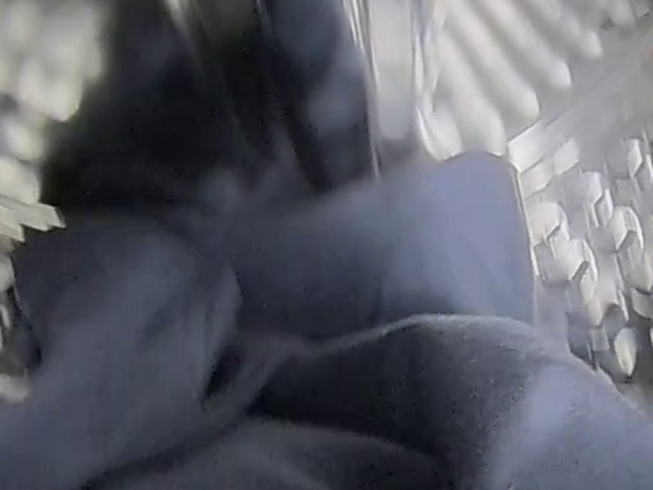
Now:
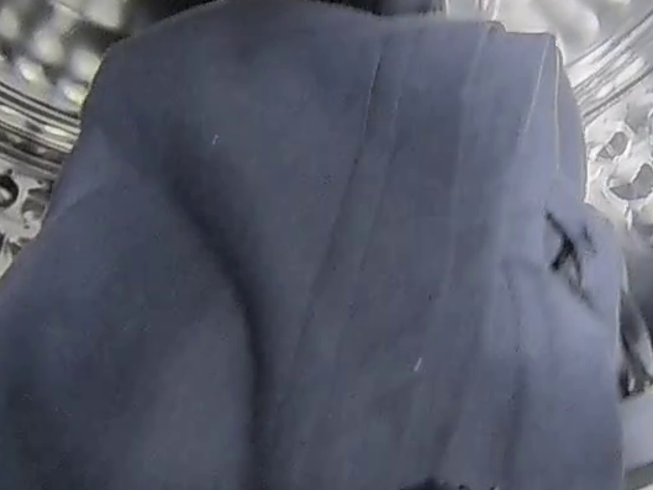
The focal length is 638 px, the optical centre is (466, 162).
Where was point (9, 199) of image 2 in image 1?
out of view
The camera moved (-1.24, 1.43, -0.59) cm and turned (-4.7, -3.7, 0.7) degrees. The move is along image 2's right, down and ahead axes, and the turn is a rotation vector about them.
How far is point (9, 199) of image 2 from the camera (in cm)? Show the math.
Same point in image 1: out of view, so can't triangulate
Depth by eye: about 22.3 cm
